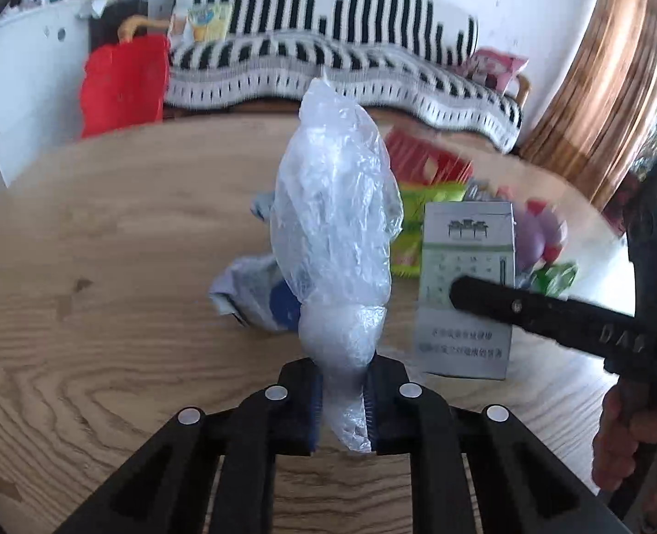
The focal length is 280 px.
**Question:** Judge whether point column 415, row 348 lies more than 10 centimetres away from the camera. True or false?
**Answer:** true

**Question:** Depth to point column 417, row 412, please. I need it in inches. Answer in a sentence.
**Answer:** The distance between the lens and point column 417, row 412 is 2.7 inches.

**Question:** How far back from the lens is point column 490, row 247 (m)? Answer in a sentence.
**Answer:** The distance from the camera to point column 490, row 247 is 0.133 metres.

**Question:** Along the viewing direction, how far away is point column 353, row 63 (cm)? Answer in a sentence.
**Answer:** The z-distance from the camera to point column 353, row 63 is 75.1 centimetres.

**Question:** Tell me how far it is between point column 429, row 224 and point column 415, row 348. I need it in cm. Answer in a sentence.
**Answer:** The direct distance between point column 429, row 224 and point column 415, row 348 works out to 7.1 centimetres.

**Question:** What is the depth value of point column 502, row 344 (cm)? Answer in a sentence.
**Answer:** The depth of point column 502, row 344 is 11.7 centimetres.

